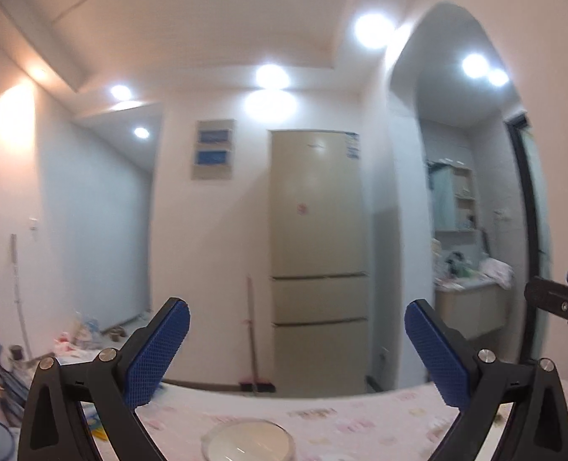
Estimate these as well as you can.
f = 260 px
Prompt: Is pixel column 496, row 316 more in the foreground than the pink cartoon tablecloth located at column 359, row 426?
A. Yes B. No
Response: B

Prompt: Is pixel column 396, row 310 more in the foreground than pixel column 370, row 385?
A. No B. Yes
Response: B

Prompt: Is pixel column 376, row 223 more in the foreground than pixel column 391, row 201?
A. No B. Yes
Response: A

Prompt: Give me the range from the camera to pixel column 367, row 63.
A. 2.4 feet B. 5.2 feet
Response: B

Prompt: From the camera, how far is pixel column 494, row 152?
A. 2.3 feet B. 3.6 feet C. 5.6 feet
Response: C

